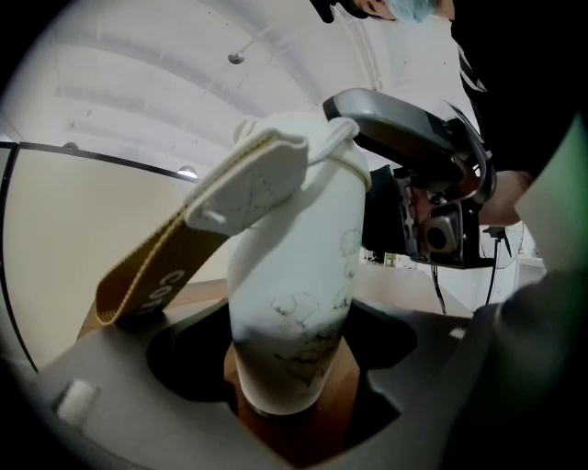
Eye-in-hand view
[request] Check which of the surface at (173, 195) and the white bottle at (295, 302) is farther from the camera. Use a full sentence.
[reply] Of the surface at (173, 195) and the white bottle at (295, 302), the one farther from the camera is the surface at (173, 195).
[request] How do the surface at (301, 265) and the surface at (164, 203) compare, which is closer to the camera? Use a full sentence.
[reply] Of the surface at (301, 265) and the surface at (164, 203), the shallower in depth is the surface at (301, 265).
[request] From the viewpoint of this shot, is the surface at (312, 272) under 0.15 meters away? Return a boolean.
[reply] True
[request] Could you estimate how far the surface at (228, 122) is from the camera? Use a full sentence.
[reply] The camera depth at the surface at (228, 122) is 2.741 meters.
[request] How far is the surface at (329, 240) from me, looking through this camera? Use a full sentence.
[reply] The camera's distance to the surface at (329, 240) comes out to 0.065 meters.
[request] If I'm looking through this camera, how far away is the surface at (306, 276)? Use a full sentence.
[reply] The picture puts the surface at (306, 276) at a depth of 0.063 meters.
